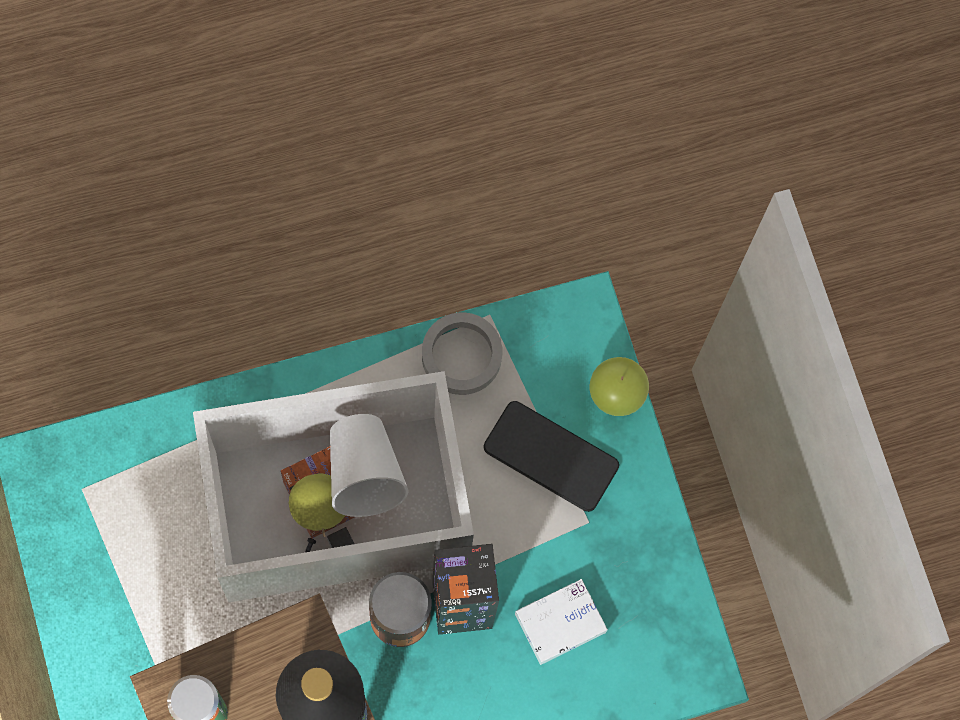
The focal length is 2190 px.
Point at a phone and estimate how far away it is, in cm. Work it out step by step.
Pixel: (551, 456)
Endpoints: (496, 424), (606, 488)
Apparent size = √((606 − 496)² + (488 − 424)²) = 127 px
Actual size ≈ 15.9 cm
Distance from the camera = focal length × actual size / apparent size = 2190 × 15.9 / 127 = 274.2 cm
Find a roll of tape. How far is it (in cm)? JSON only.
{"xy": [464, 323], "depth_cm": 277.5}
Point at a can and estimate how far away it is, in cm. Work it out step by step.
Pixel: (400, 609)
Endpoints: (369, 609), (430, 609)
Apparent size = 430 − 369 = 61 px
Actual size ≈ 7.2 cm
Distance from the camera = focal length × actual size / apparent size = 2190 × 7.2 / 61 = 258.5 cm
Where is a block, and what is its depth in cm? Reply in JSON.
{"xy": [340, 538], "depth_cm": 268.3}
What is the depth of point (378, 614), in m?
2.578
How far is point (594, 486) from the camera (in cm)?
273.3
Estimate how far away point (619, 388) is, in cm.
270.9
